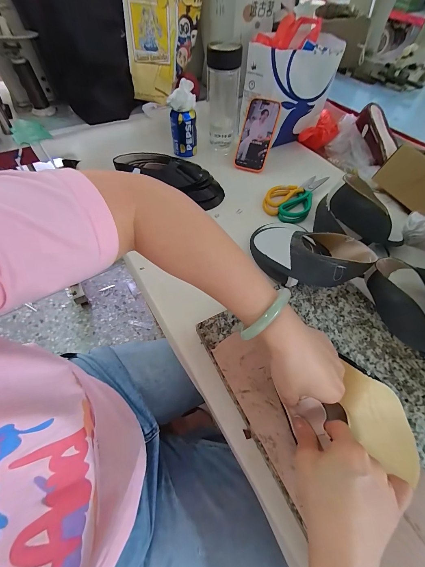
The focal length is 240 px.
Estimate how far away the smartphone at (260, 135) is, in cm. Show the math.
Edges: (266, 99), (247, 171)
Physical span across the view ≈ 19.0 cm
Span in the image = √((266 - 247)² + (171 - 99)²) = 74 px
Distance from the camera = focal length · physical span / span in the image = 240 · 19.0 / 74 = 61.6 cm
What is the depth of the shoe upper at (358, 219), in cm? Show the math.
Edges: (315, 210), (403, 239)
Physical span across the view ≈ 17.5 cm
Span in the image = √((403 - 315)² + (239 - 210)²) = 93 px
Distance from the camera = focal length · physical span / span in the image = 240 · 17.5 / 93 = 45.2 cm
